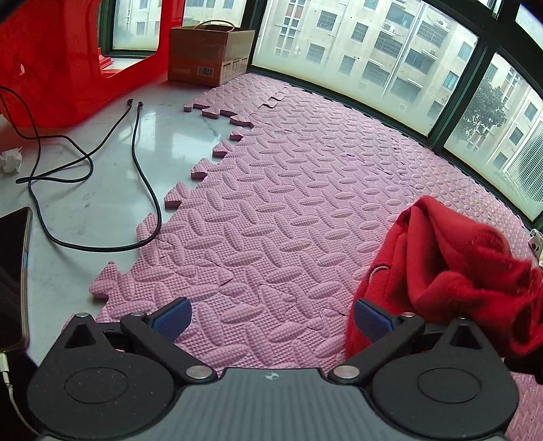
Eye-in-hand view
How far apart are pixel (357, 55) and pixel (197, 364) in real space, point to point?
about 73.6 cm

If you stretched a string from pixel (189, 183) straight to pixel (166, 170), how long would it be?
about 3.9 cm

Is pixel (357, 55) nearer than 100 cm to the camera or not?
yes

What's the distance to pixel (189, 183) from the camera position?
about 27.4 cm

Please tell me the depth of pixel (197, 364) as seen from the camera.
about 6.4 cm

